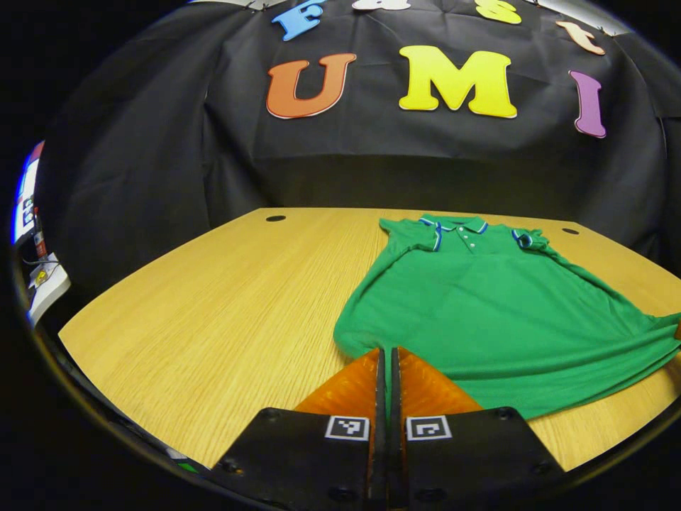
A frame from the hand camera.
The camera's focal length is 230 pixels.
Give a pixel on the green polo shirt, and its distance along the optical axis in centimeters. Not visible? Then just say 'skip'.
(499, 305), 19 cm
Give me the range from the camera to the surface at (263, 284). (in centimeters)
29 cm.
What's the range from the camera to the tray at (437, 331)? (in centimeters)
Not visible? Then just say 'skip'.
skip
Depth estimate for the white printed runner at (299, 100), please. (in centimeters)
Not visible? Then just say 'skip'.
skip
